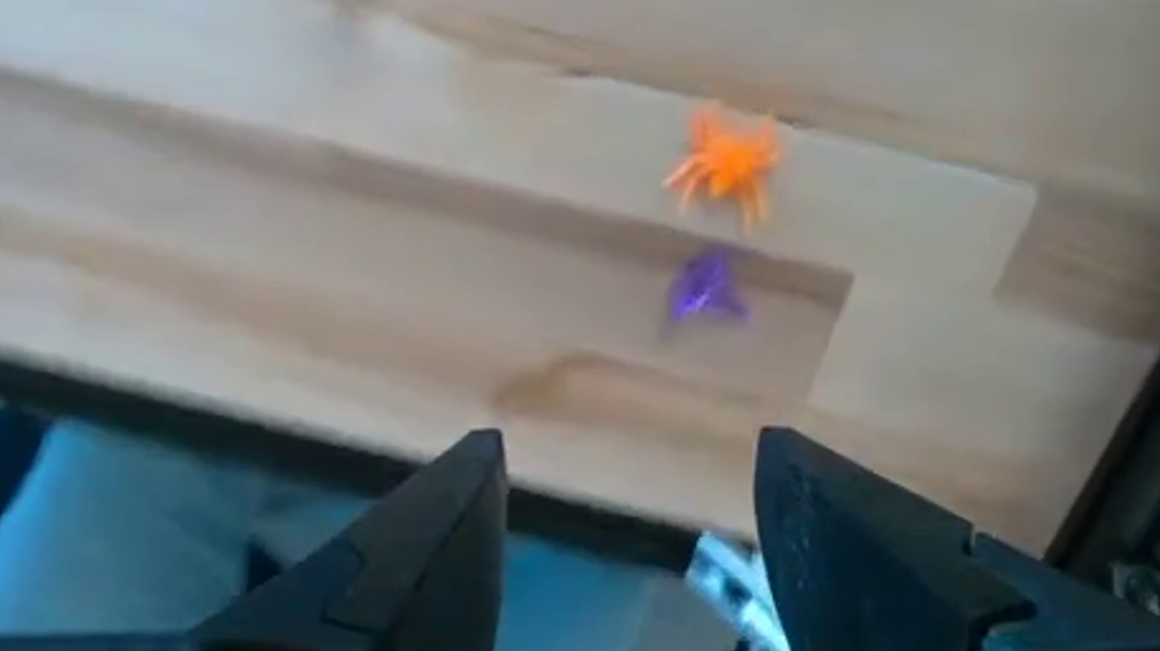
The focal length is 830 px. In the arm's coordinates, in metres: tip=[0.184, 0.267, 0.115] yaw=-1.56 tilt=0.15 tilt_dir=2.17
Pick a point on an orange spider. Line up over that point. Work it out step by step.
Orange spider: at (733, 158)
Where the gripper would land: (662, 187)
Error right in the picture ≈ 0.019 m
Error up in the picture ≈ 0.009 m
Picture right, in the arm's axes = (cos(yaw), sin(yaw)) = (cos(-1.56), sin(-1.56)) = (0.011, -1.000)
Picture up, in the arm's axes = (-sin(yaw), cos(yaw)) = (1.000, 0.011)
Move = error right · picture right + error up · picture up = 0.019 · (0.011, -1.000) + 0.009 · (1.000, 0.011) = (0.009, -0.019) m
New position = tip + move = (0.184, 0.267) + (0.009, -0.019) = (0.193, 0.248) m
Length of the move = √(0.009² + (-0.019)²) = 0.021 m
Already lined up (within 0.02 m)? 0.021 ≥ 0.02, so no
